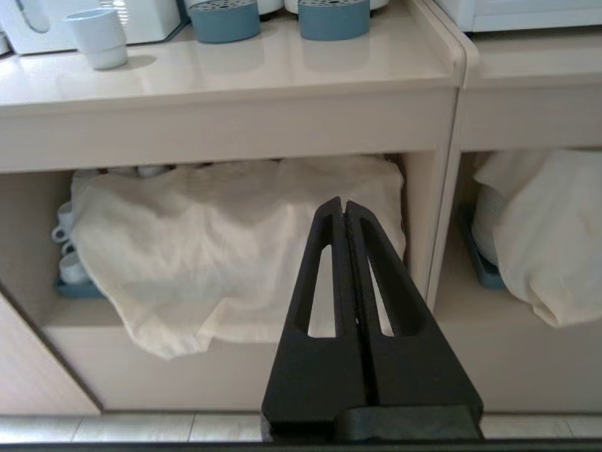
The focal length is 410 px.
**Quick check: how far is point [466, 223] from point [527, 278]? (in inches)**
8.7

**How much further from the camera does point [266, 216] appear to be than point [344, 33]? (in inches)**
6.0

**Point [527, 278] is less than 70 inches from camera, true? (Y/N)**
Y

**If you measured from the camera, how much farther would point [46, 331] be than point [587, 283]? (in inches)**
5.2

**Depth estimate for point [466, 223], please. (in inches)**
39.2

